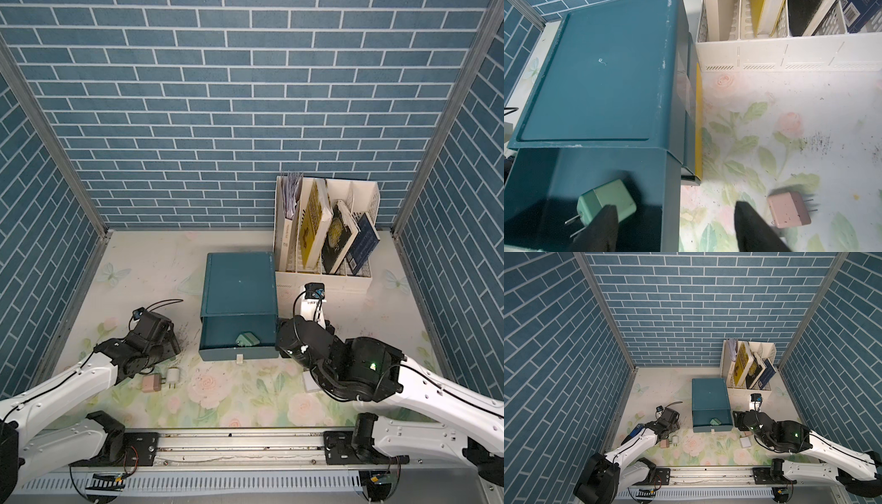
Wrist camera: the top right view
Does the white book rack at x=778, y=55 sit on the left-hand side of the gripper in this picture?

no

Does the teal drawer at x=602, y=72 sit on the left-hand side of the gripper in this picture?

yes

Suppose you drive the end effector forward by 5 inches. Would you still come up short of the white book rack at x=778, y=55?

yes

